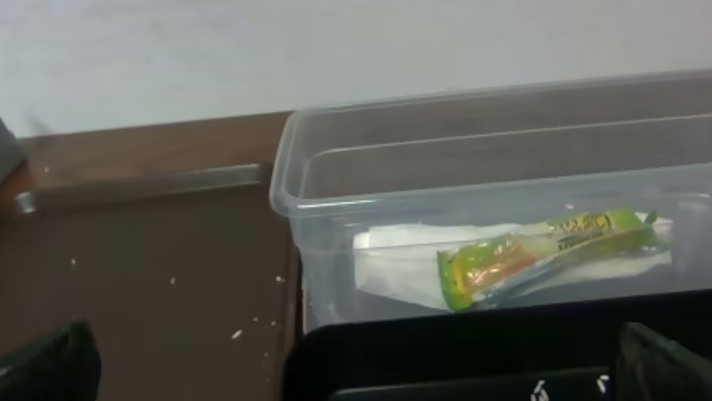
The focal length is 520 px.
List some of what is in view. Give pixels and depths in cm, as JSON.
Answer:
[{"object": "wrapper", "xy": [544, 252], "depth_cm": 32.0}]

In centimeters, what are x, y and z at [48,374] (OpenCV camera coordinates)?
(-4.8, 2.7, 8.1)

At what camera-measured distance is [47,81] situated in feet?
1.952

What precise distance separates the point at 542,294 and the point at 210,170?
1.028 feet

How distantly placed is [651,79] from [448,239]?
0.610 ft

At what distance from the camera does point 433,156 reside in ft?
1.279

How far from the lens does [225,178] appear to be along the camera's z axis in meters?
0.486

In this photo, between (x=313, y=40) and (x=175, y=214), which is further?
(x=313, y=40)

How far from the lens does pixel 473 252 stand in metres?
0.330

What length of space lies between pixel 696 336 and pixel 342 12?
17.32 inches

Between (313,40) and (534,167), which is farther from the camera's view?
(313,40)

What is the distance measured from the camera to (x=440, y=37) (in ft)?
1.885

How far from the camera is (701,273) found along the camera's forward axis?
0.326m

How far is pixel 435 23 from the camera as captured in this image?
22.32 inches

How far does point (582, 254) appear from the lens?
0.317 metres

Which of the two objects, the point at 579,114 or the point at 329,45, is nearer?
the point at 579,114

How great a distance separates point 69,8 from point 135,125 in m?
0.146

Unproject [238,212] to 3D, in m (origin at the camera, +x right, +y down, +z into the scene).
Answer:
(-0.101, 0.010, 0.445)
